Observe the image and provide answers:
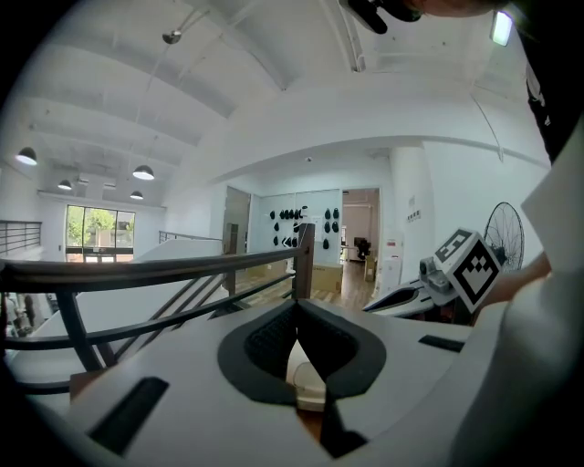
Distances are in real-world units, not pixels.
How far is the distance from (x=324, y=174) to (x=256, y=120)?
78.84 inches

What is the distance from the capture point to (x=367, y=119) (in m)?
1.068

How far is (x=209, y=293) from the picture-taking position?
180.1 centimetres

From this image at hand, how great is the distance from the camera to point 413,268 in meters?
1.280

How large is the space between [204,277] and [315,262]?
7.399 feet

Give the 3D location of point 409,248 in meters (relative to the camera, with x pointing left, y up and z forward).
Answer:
(-1.533, -0.209, 1.499)

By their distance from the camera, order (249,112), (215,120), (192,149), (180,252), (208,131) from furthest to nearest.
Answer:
(192,149), (208,131), (215,120), (249,112), (180,252)

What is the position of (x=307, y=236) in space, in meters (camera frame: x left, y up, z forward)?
(-0.156, -0.042, 1.450)

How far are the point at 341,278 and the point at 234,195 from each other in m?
3.221

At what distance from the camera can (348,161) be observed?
2966 mm

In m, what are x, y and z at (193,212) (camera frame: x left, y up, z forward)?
(2.501, 0.523, 3.007)

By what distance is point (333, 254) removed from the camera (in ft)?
10.096

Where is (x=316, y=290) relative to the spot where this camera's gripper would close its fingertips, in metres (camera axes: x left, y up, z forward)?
(-0.456, -1.120, 2.537)

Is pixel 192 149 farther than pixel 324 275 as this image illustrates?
Yes

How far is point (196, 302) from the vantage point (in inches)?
63.19

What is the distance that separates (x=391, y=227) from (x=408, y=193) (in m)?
1.140

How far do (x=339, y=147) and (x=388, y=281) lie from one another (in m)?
1.992

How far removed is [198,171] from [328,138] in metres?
2.911

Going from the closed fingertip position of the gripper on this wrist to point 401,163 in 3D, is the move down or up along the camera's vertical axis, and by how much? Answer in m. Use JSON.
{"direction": "up", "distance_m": 1.122}

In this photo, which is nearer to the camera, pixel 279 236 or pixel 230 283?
pixel 230 283

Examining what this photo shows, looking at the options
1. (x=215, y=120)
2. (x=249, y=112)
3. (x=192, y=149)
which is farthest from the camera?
(x=192, y=149)

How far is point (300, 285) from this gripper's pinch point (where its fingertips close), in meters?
1.396

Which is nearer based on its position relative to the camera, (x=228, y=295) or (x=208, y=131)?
(x=228, y=295)

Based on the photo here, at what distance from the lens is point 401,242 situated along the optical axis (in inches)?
69.98

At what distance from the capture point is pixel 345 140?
1.181 meters

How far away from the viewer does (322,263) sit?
2.965 m

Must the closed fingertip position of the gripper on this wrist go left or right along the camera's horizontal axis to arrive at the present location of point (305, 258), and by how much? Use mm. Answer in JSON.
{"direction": "right", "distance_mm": 118}
